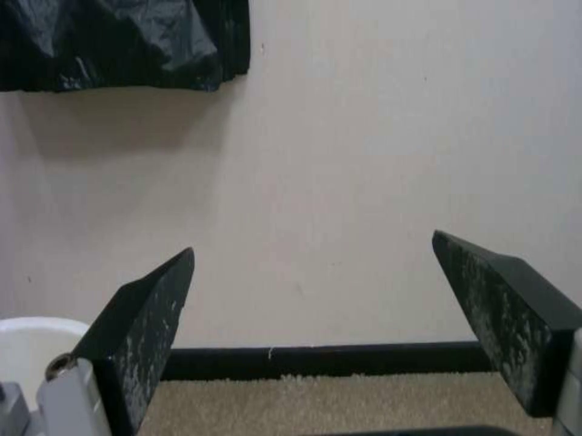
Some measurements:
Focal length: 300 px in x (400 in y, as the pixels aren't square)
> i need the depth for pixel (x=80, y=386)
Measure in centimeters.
6.7 cm.
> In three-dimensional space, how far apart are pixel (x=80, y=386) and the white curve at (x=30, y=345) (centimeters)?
28.8 cm.
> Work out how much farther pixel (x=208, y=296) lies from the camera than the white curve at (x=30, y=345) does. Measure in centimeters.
25.8 cm.
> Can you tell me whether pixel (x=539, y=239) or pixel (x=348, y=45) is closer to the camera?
Pixel (x=348, y=45).
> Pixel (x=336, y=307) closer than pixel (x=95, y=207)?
No.
